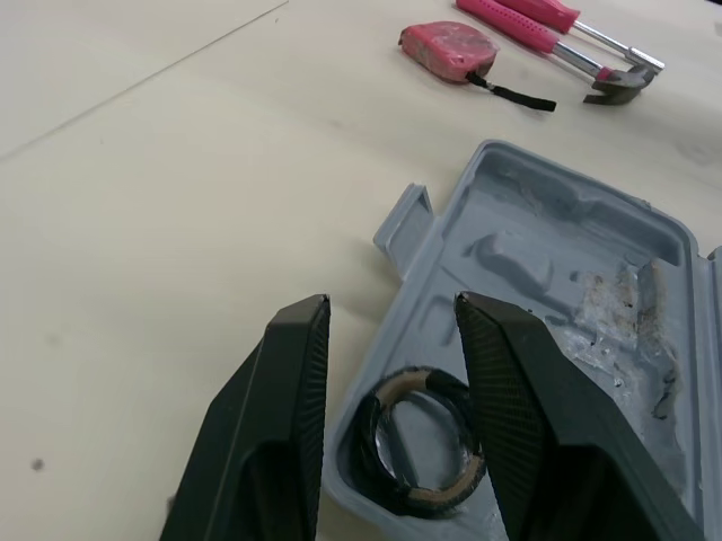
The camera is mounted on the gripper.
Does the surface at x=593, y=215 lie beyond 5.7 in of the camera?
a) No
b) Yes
b
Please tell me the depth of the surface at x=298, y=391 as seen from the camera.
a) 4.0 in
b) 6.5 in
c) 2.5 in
c
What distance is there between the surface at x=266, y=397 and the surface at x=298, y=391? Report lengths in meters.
0.005 m
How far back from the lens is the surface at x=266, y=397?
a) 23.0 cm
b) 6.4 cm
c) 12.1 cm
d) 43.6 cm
b
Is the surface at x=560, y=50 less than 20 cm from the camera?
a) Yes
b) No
b
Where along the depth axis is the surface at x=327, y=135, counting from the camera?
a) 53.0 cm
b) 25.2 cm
b
